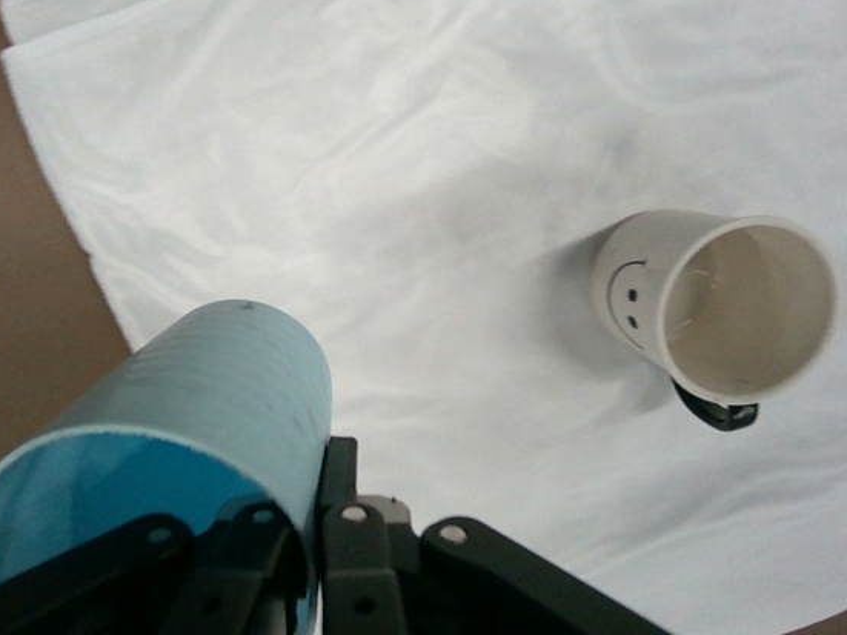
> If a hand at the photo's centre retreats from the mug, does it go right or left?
left
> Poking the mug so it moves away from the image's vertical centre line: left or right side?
left
